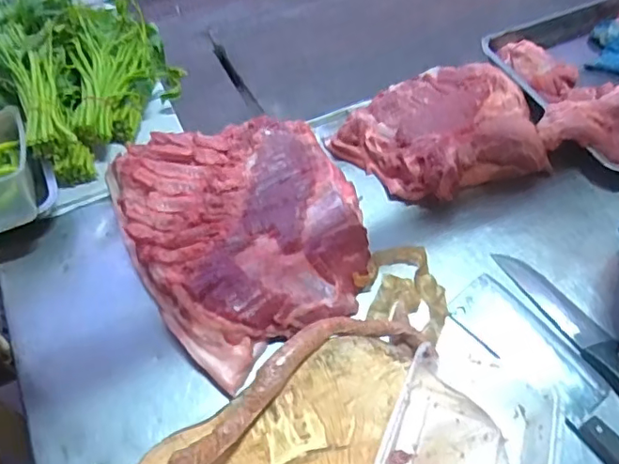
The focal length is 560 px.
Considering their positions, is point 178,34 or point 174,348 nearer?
point 174,348

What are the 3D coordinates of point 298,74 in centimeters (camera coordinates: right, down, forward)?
(-4.5, -62.6, 222.4)

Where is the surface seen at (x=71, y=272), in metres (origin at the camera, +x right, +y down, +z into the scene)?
(-0.344, 0.059, 0.813)

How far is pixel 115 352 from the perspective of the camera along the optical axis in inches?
28.96

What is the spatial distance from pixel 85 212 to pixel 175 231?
0.18 m

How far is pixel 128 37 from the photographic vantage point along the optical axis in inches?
39.31

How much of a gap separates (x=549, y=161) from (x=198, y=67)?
170.9 cm

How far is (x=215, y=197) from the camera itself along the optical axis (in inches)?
32.49

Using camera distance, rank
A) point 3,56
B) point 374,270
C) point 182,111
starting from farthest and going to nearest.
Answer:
point 182,111 > point 3,56 > point 374,270

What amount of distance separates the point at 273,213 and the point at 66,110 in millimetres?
416

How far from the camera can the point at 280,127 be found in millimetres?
908

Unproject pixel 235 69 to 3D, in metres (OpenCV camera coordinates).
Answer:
(-0.297, -0.648, 2.239)

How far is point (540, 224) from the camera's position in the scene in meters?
0.87

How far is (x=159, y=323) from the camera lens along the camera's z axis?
29.75 inches

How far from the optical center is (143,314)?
2.509 ft

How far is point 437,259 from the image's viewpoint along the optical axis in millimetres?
848

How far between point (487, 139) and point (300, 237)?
0.34 m

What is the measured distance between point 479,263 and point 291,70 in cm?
156.9

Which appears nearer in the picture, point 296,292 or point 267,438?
point 267,438

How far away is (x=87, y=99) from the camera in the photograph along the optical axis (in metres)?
0.90

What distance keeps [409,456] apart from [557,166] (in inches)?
22.95

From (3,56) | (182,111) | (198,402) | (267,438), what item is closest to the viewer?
(267,438)

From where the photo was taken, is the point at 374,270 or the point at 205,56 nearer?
the point at 374,270
